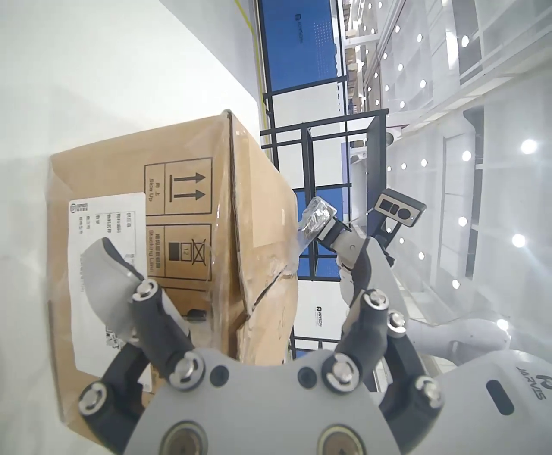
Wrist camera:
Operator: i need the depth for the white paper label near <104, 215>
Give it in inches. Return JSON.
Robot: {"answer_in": 5.2}
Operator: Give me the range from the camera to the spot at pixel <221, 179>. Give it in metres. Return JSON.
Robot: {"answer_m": 0.118}
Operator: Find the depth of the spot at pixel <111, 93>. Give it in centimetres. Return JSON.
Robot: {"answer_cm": 20.0}
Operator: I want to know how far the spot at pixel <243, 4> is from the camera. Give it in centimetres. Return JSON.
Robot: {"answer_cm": 226.8}
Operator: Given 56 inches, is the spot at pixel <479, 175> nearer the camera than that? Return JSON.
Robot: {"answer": false}
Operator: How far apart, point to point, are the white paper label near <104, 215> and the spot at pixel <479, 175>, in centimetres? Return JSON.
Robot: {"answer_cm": 505.6}
